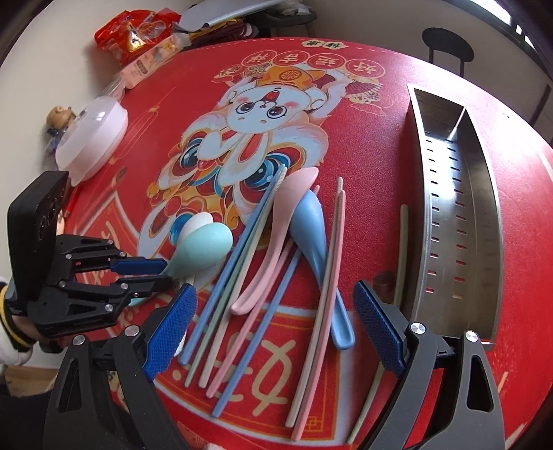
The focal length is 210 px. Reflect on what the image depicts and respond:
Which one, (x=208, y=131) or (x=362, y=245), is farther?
(x=208, y=131)

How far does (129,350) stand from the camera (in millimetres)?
58

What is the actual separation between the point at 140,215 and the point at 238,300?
18.4 centimetres

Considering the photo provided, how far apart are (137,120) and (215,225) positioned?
0.39 meters

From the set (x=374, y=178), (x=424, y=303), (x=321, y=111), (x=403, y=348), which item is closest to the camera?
(x=403, y=348)

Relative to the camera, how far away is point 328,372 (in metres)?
0.14

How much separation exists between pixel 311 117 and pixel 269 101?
7.6 cm

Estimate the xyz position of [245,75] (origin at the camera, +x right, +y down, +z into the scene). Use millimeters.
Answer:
(-51, -287, 320)

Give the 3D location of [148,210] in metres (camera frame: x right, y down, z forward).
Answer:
(-0.163, -0.026, 0.246)

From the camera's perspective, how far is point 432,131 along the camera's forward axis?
0.20 meters

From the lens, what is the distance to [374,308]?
8.9 centimetres

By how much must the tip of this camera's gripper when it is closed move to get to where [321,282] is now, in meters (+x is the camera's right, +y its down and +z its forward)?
(0.038, 0.006, 0.036)

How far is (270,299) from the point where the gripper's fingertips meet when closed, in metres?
0.05

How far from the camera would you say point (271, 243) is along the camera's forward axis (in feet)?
0.60

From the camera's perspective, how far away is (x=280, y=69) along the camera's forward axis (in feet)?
1.00

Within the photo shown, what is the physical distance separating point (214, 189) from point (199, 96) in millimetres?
237

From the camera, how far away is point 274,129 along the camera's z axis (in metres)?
0.25

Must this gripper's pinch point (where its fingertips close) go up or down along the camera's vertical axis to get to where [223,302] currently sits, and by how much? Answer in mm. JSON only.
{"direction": "down", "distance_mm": 27}

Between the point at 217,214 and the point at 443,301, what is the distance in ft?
0.78

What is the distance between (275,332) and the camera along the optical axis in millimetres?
165

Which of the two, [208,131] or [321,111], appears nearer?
[321,111]

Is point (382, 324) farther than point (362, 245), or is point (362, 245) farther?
point (362, 245)

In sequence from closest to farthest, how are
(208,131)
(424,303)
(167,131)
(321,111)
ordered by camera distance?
(424,303), (321,111), (208,131), (167,131)

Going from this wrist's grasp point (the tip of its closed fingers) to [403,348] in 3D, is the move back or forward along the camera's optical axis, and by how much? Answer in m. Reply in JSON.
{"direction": "back", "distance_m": 0.067}

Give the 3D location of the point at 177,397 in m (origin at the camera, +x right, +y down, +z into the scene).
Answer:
(-0.099, 0.174, 0.154)

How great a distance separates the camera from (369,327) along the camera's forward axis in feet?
0.30

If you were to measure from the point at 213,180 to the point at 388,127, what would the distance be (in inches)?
8.83
